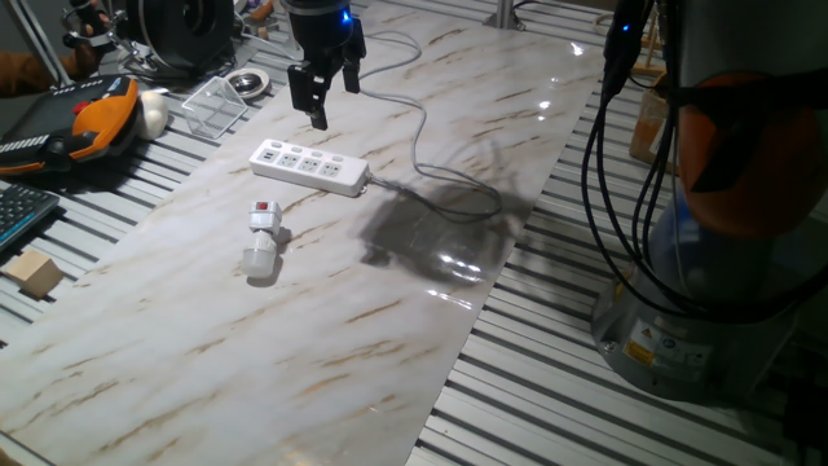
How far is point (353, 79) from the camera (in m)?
0.85
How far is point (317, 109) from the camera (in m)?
0.79
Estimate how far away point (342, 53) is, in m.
0.78
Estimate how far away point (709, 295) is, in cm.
65.3
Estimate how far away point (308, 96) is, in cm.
74.9
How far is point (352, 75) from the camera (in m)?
0.84
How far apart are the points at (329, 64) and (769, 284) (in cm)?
57.8
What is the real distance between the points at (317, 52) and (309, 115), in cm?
8.9
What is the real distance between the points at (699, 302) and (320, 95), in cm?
51.9
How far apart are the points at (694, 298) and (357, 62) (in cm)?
52.7
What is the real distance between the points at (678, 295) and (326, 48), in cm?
50.5
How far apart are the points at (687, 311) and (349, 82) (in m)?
0.54
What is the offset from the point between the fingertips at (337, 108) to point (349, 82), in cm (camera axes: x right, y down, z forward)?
1.7, -4.0, 1.2
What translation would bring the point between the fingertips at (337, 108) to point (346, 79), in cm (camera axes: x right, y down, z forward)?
1.1, -4.3, 1.2
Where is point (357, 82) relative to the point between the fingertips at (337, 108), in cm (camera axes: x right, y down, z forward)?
2.9, -3.9, 0.8
